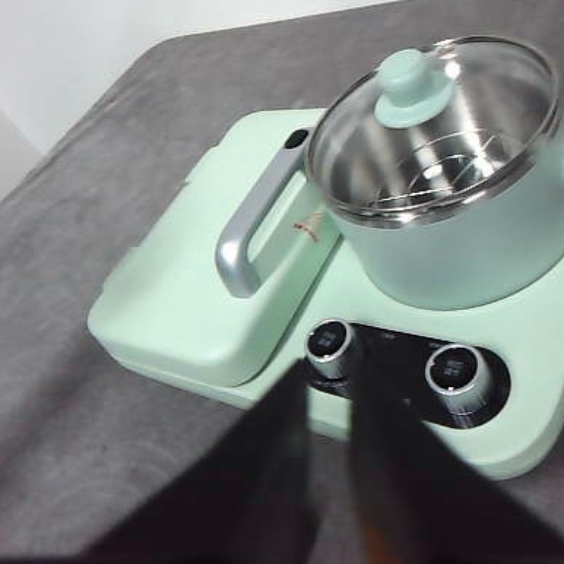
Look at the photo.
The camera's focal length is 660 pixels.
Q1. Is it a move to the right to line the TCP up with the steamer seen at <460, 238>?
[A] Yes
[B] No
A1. [A]

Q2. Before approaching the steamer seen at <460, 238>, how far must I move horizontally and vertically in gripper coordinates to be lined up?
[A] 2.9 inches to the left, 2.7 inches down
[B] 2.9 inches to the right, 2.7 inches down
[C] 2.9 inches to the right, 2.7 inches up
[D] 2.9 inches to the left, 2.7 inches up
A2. [B]

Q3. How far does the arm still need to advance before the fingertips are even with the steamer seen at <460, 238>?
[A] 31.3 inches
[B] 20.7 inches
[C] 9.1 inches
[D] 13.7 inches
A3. [C]

